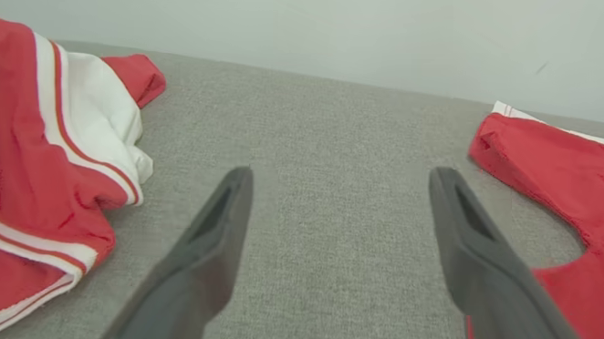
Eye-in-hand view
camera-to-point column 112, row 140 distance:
257 mm
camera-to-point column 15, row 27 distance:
256 mm
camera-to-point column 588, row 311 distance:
225 mm
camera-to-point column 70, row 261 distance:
201 mm
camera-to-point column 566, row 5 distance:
532 mm
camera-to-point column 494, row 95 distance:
610 mm
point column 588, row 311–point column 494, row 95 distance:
442 mm
